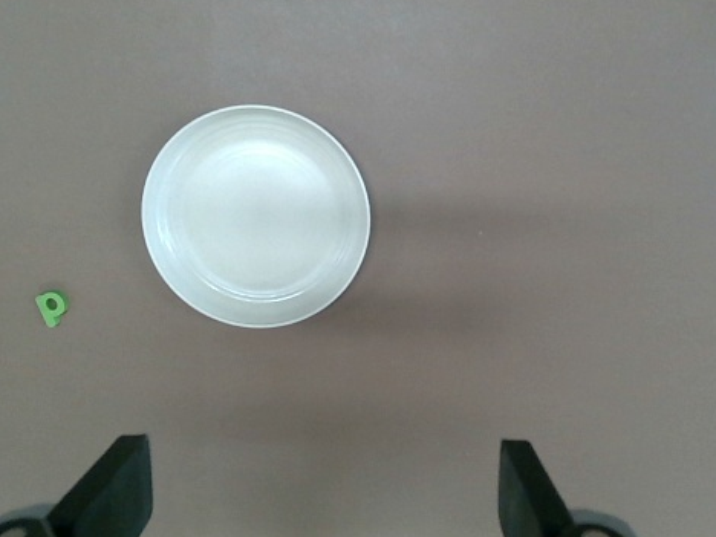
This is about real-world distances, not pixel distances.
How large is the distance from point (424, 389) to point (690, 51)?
0.392 m

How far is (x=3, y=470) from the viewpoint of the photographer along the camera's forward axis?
0.611 metres

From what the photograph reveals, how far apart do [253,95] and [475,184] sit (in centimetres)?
21.3

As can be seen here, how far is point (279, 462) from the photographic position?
0.606m

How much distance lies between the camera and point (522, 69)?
19.91 inches

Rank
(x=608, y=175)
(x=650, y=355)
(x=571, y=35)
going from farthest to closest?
(x=650, y=355), (x=608, y=175), (x=571, y=35)

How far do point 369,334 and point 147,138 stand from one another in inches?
10.65

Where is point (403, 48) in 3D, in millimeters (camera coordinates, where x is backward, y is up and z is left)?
(-502, 191, -39)

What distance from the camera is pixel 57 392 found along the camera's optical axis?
0.588 m

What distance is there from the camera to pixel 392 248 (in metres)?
0.548

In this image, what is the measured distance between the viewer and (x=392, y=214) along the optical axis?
21.25 inches

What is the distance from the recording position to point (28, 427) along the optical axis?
59.8cm

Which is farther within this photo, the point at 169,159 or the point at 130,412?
the point at 130,412

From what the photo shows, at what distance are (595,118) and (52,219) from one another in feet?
1.643

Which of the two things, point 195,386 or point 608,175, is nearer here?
point 608,175

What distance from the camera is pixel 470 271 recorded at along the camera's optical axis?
0.554 m

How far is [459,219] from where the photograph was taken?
541 mm

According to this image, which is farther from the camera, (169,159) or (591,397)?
(591,397)

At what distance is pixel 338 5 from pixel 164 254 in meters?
0.265

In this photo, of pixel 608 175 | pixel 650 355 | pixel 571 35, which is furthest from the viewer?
pixel 650 355

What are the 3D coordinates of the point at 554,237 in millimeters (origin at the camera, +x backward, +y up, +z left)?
(-545, 29, -183)

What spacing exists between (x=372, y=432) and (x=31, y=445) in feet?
1.119

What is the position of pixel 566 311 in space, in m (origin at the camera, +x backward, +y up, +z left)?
(-0.564, -0.041, -0.200)
